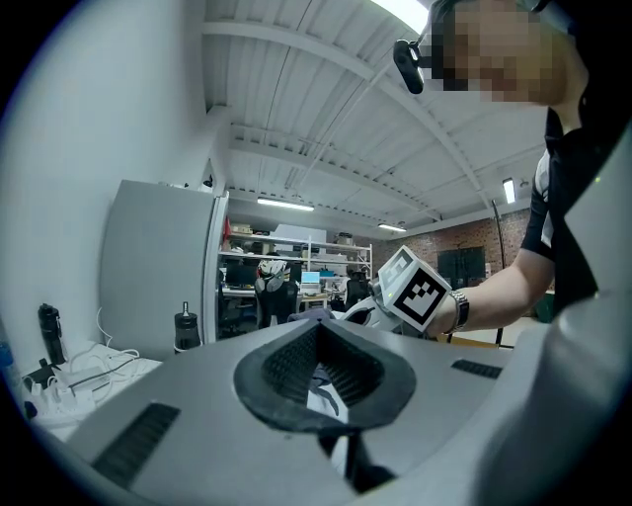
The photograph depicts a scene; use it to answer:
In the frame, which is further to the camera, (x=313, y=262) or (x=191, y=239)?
(x=313, y=262)

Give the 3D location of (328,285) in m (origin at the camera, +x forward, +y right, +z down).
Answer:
(3.603, 0.281, 0.921)

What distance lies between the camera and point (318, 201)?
373.1 cm

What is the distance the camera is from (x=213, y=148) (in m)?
1.163

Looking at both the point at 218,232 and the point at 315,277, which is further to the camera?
the point at 315,277

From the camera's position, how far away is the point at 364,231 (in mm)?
4771

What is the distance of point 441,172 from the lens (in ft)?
6.745

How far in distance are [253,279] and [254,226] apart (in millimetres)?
2075

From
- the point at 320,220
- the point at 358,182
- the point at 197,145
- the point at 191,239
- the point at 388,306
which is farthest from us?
the point at 320,220

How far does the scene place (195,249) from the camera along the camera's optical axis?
53.2 centimetres

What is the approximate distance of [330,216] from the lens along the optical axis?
14.271ft

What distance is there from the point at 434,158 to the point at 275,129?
2430 millimetres

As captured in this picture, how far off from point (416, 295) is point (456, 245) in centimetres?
500.0

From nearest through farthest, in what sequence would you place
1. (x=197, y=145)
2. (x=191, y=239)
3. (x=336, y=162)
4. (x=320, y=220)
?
1. (x=191, y=239)
2. (x=197, y=145)
3. (x=336, y=162)
4. (x=320, y=220)

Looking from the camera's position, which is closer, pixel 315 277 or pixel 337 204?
pixel 315 277

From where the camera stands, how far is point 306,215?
161.18 inches

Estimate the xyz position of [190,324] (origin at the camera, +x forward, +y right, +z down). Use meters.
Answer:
(0.330, -0.370, 0.225)

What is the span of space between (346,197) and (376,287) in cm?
354.1

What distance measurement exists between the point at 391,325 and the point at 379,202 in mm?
3901

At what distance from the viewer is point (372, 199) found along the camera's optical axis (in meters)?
3.412

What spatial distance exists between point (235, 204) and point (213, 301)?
3.562 metres

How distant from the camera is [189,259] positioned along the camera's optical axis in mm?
514

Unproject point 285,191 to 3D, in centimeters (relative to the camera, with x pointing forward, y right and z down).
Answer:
(324.7, -70.6, -128.9)
